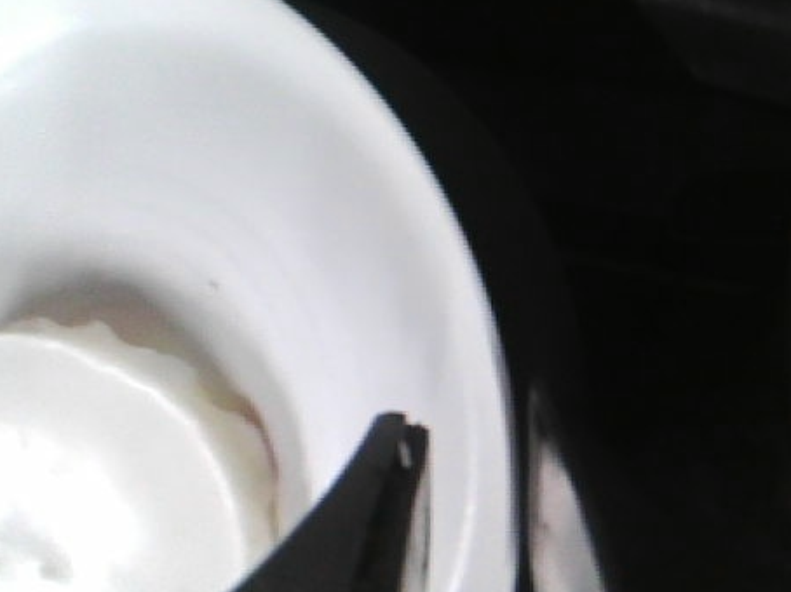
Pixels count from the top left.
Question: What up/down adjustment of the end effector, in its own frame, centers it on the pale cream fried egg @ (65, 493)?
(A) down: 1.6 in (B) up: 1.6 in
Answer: (A)

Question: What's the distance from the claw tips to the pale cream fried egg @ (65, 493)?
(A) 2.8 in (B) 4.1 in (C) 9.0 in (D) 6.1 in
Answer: (B)

